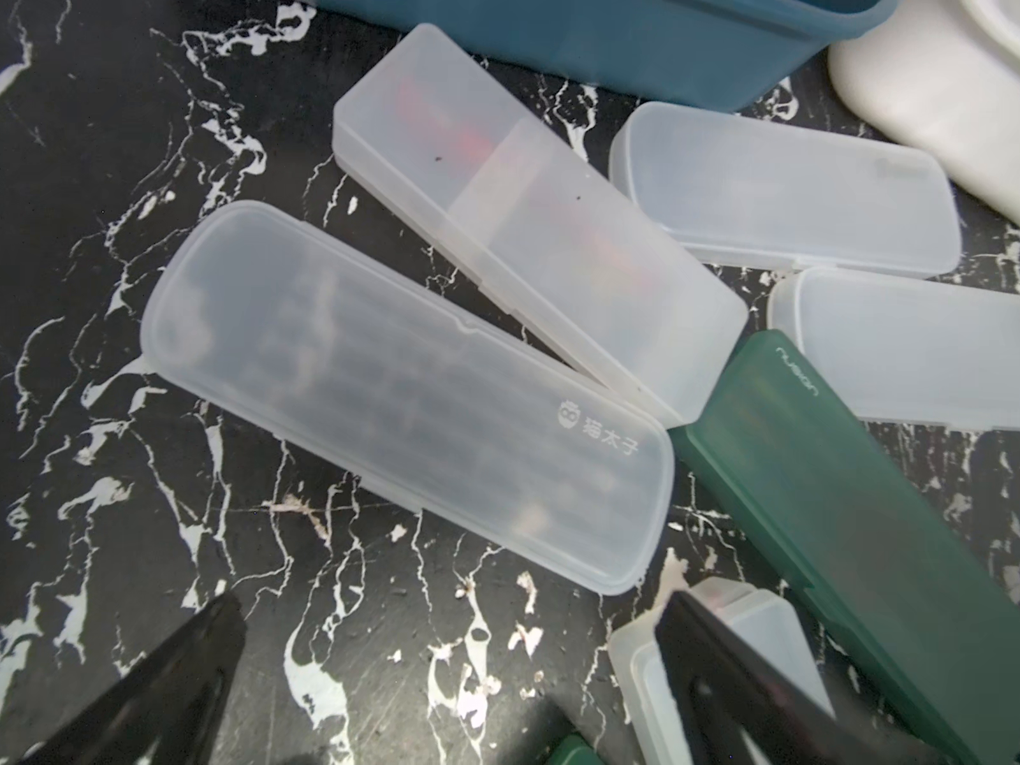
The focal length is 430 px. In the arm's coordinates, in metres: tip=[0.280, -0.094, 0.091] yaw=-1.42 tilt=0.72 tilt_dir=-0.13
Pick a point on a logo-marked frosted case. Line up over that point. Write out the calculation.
Logo-marked frosted case: at (406, 391)
Spot straight below the gripper: (407, 551)
Error right in the picture ≈ -0.004 m
Error up in the picture ≈ 0.059 m
Picture right, in the arm's axes = (cos(yaw), sin(yaw)) = (cos(-1.42), sin(-1.42)) = (0.150, -0.989)
Picture up, in the arm's axes = (-sin(yaw), cos(yaw)) = (0.989, 0.150)
Move = error right × picture right + error up × picture up = -0.004 × (0.150, -0.989) + 0.059 × (0.989, 0.150) = (0.058, 0.013) m
Target = tip + move = (0.280, -0.094) + (0.058, 0.013) = (0.338, -0.081) m
Distance to move = √(0.058² + 0.013²) = 0.059 m
Lined up before the move (within 0.02 m)? 0.059 ≥ 0.02, so no
